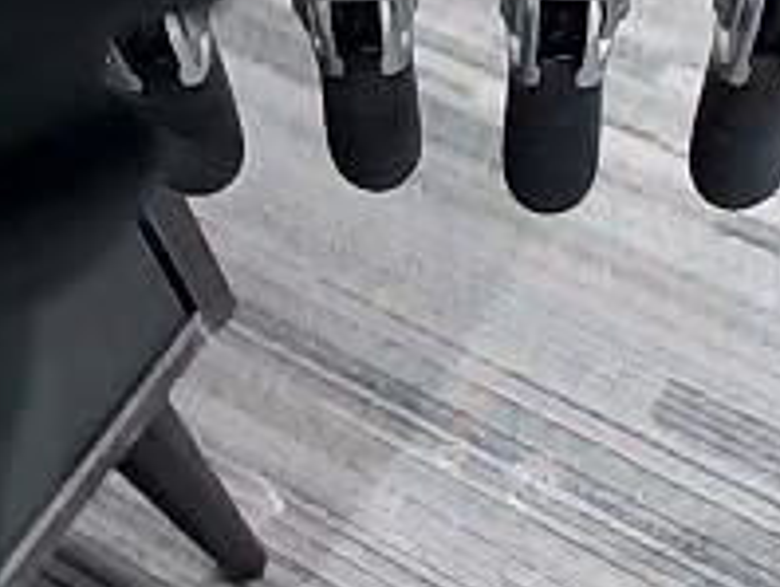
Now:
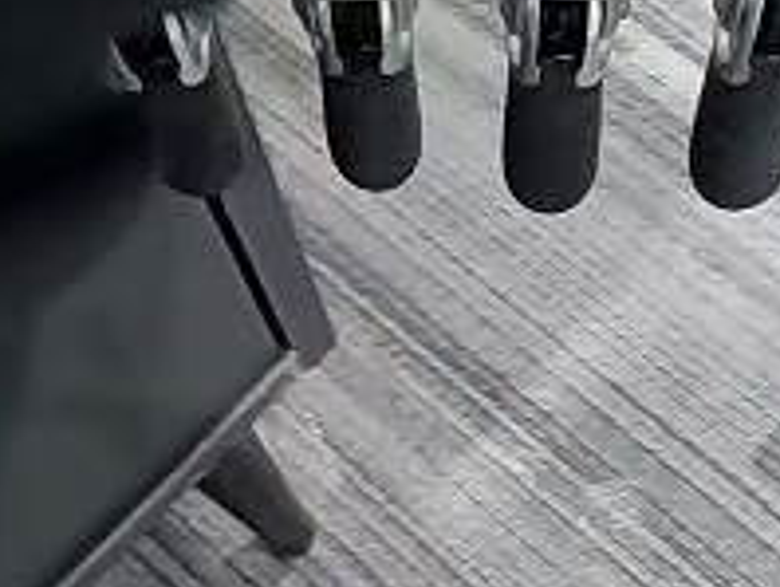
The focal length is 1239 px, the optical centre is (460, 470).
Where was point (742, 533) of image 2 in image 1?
[655, 481]
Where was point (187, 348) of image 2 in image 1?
[107, 319]
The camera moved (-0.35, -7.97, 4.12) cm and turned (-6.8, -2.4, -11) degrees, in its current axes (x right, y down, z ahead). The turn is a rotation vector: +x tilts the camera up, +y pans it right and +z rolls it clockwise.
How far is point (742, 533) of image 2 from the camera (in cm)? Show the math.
Match in image 1: (655, 481)
Lens distortion: small
With the camera's turn undone = (655, 481) rotated by (6.8, 2.4, 11) degrees = (718, 376)
Shift in y = 376 - 533 = -157 px
Pixels from centre = 376 - 470 = -94 px
Depth = (focal length · move down - pixels from centre · move ahead) / shift = (1239 · (-7.97) - (-94) · 4.12) / (-157) = (-9874.83 - (-387.28)) / (-157) = -9487.55 / (-157) = 60.4 cm
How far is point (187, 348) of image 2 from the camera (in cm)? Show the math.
Match in image 1: (107, 319)
Lens distortion: small
With the camera's turn undone = (107, 319) rotated by (6.8, 2.4, 11) degrees = (204, 109)
Shift in y = 109 - 348 = -239 px
Pixels from centre = 109 - 470 = -361 px
Depth = (focal length · move down - pixels from centre · move ahead) / shift = (1239 · (-7.97) - (-361) · 4.12) / (-239) = (-9874.83 - (-1487.32)) / (-239) = -8387.51 / (-239) = 35.1 cm
